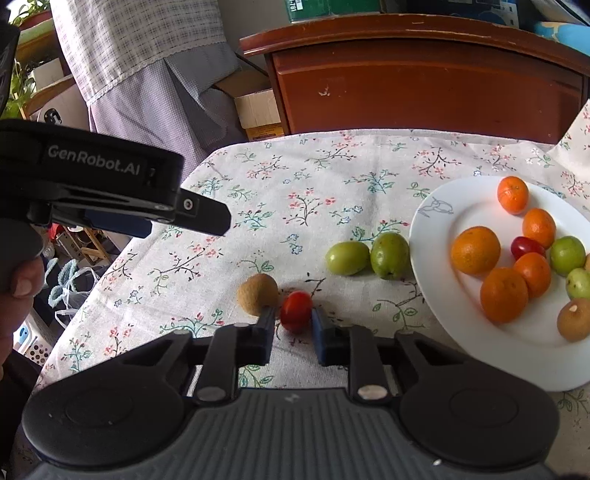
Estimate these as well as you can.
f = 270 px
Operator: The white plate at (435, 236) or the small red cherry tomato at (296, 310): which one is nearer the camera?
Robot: The small red cherry tomato
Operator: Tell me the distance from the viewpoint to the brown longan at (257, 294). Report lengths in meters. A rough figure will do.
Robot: 0.17 m
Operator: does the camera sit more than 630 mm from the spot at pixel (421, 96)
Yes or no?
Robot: No
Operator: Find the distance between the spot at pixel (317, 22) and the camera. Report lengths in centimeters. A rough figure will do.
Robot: 23 cm
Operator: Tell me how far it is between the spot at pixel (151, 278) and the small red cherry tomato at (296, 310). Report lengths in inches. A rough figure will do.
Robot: 6 in
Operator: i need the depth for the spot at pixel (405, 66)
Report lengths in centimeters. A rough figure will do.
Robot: 25 cm
